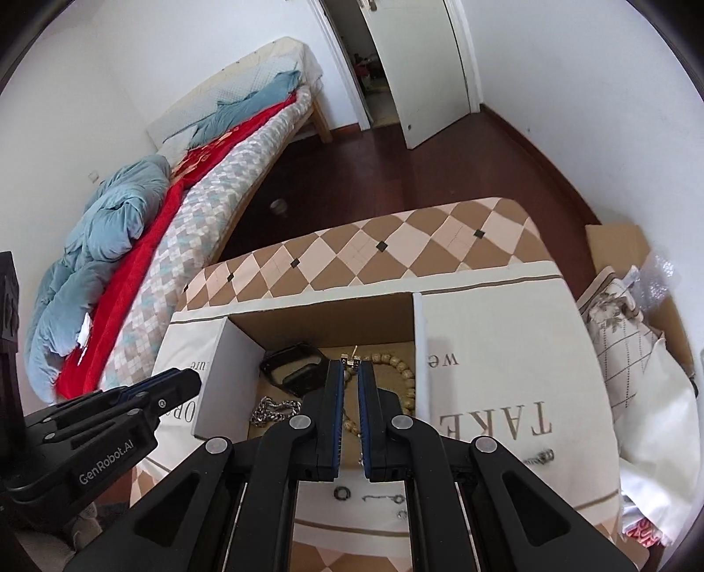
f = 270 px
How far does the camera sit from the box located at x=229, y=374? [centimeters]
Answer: The camera is 23.1 centimeters from the box located at x=229, y=374.
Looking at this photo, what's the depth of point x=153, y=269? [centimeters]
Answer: I'd estimate 50.5 centimeters.
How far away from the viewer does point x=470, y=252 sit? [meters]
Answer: Roughly 0.282 meters from the viewpoint.
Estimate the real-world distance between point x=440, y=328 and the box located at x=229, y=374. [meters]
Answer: roughly 0.203 meters
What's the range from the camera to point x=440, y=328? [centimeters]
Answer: Looks like 24.4 centimeters.
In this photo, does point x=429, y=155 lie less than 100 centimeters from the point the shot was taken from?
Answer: No
